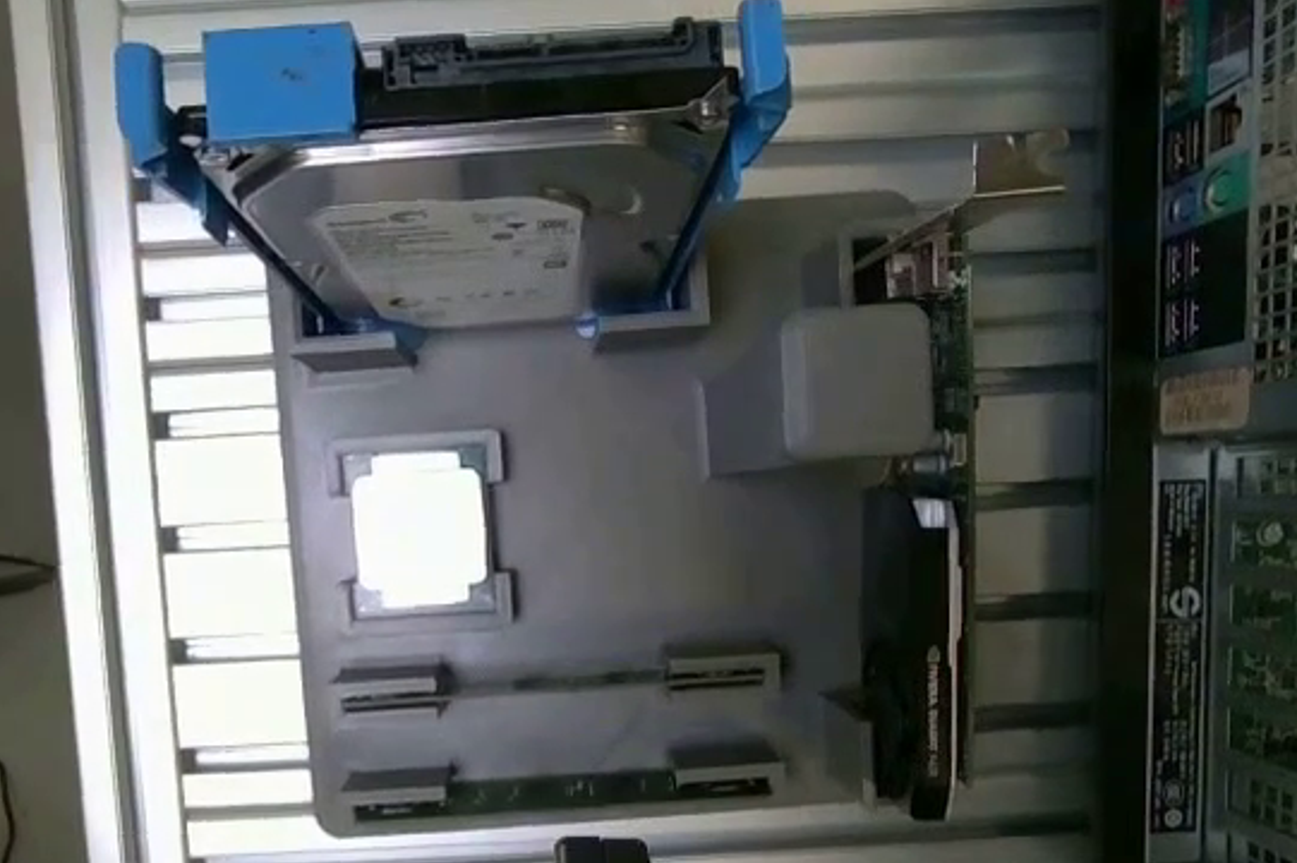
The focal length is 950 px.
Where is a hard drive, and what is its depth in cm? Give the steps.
Position in the image: (439, 183)
Edges: (177, 194), (754, 157)
Size in pixels = sqrt((754 - 177)^2 + (194 - 157)^2) = 578 px
True size: about 11.3 cm
Distance from the camera = focal length * true size / size in pixels = 950 * 11.3 / 578 = 18.6 cm
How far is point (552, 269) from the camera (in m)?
0.25
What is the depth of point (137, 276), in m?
0.33
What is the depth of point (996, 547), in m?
0.33
